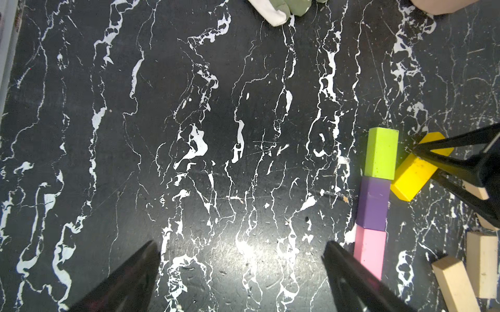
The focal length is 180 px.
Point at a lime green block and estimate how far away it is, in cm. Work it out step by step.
Position in the image: (382, 137)
Edges: (379, 177), (384, 128)
Size in pixels = √((384 - 379)² + (177 - 128)²) = 49 px
Real size ≈ 6.0 cm
Distance = focal length · real size / size in pixels = 180 · 6.0 / 49 = 22.0 cm
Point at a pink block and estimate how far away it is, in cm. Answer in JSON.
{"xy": [370, 238], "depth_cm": 21.7}
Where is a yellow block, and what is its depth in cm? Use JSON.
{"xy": [415, 170], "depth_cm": 22.2}
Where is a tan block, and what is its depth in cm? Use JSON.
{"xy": [448, 268], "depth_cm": 22.2}
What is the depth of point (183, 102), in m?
0.22
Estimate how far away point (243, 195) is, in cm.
22.5
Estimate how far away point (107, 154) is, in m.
0.22
